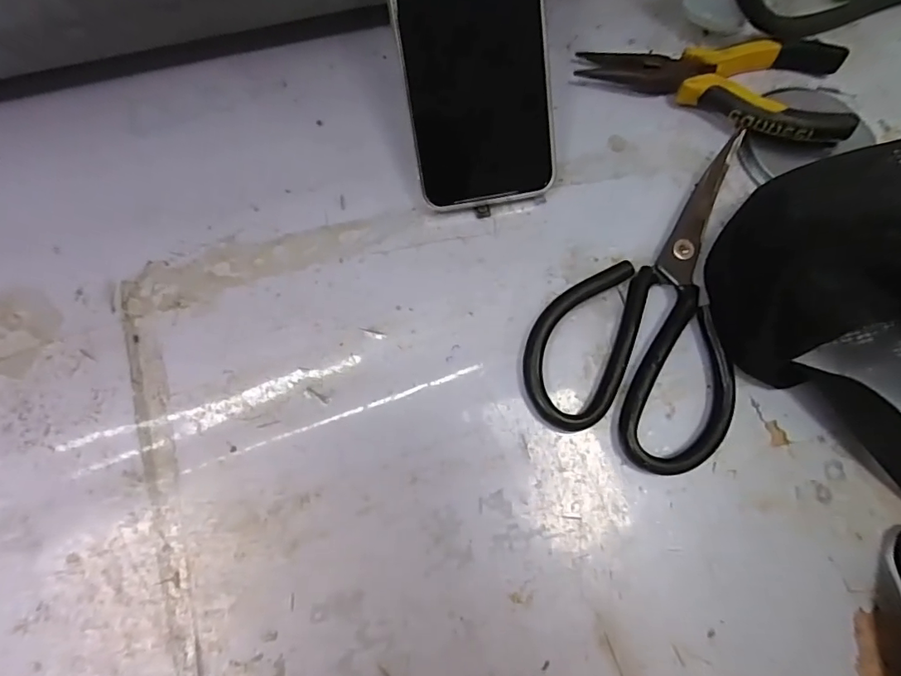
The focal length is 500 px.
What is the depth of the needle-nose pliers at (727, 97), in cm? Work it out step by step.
Opposite edges: (576, 53), (839, 66)
Physical size across the line of sight: about 15.8 cm
Apparent size = sqrt((839 - 576)^2 + (66 - 53)^2) = 263 px
Depth = focal length * physical size / apparent size = 500 * 15.8 / 263 = 30.0 cm
